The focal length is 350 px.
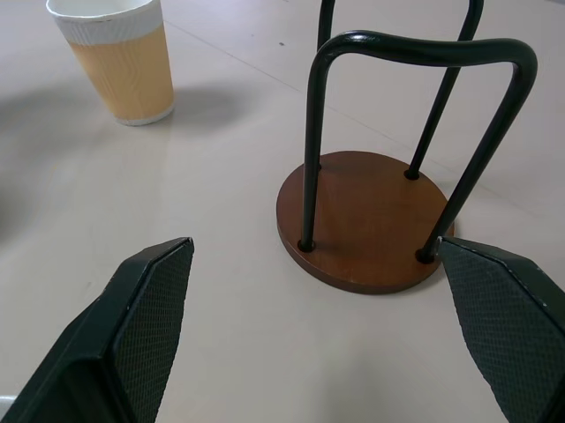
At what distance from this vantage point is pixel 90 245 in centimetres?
21.0

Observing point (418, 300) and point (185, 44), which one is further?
point (185, 44)

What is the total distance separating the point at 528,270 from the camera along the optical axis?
0.072 m

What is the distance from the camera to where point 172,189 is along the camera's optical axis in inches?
9.54

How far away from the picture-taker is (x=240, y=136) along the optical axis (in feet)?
0.927

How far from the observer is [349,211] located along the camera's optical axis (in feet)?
0.708

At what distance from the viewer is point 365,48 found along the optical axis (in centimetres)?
10.2

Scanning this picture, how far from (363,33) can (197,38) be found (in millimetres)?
353

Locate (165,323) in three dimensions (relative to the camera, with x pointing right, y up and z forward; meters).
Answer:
(-0.025, -0.025, 0.077)

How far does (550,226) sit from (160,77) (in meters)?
0.292

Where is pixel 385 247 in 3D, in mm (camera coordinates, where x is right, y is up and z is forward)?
(61, -20, 199)

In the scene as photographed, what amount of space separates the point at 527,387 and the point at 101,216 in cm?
23.0

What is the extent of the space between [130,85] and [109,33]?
0.040 m

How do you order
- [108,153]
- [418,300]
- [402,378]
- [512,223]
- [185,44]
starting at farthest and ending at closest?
[185,44], [108,153], [512,223], [418,300], [402,378]

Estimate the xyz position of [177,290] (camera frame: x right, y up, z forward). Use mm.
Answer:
(-25, -20, 87)

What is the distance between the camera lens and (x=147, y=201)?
0.771ft

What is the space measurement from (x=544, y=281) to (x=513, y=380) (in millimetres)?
21

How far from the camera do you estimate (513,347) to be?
0.069 m

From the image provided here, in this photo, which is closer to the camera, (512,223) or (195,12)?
(512,223)

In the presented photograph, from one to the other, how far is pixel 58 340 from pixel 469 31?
195 mm

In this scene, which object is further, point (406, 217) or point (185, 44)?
point (185, 44)

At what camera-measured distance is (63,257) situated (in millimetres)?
204

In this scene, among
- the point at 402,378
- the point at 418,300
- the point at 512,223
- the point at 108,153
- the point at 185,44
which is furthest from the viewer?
the point at 185,44
